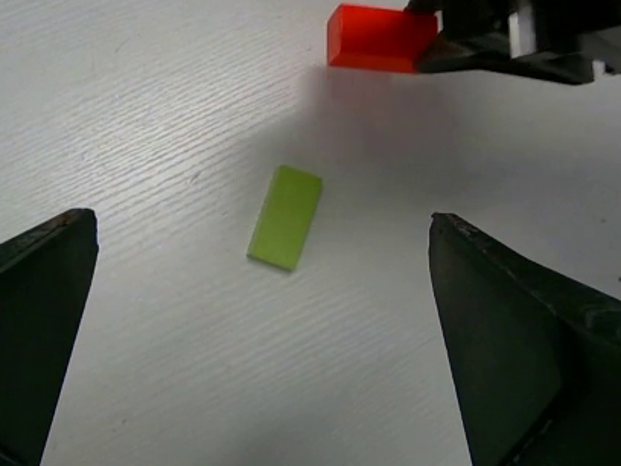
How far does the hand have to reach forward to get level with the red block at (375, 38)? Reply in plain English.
14 centimeters ahead.

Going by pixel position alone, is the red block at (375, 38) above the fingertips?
Yes.

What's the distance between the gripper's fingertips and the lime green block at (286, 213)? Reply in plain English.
roughly 16 centimeters

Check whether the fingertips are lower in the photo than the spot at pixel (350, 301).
No.

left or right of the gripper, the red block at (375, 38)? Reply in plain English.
Pretty sure it's right.

